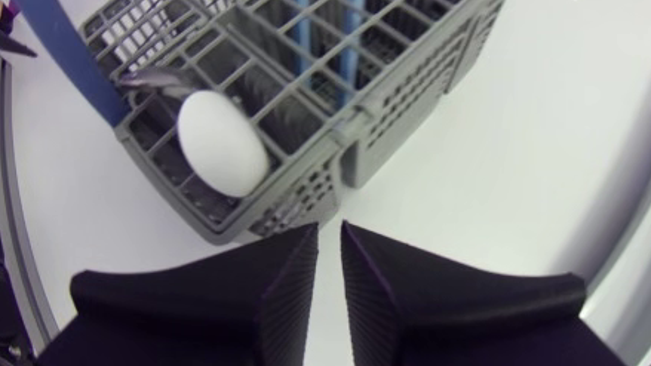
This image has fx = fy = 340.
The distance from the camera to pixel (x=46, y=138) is 25.5 cm.
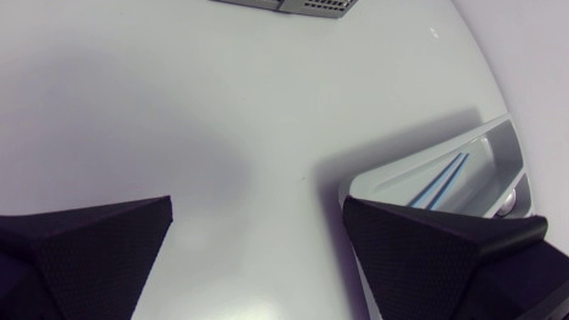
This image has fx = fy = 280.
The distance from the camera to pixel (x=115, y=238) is 5.9 cm.
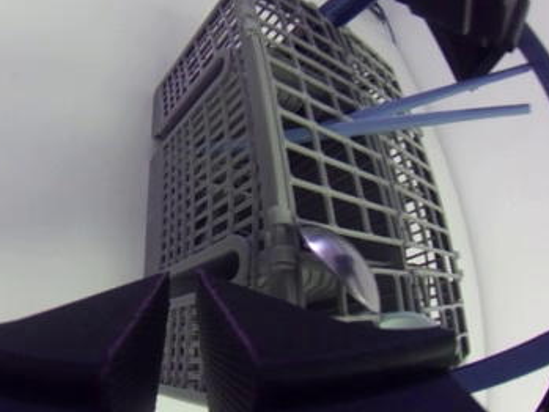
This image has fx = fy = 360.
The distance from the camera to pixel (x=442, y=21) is 8.4 cm.
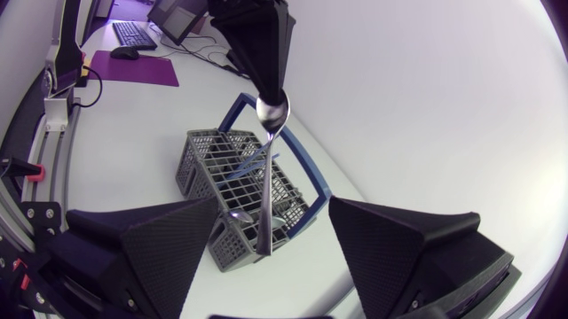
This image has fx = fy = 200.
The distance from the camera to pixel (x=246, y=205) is 26.6 cm.
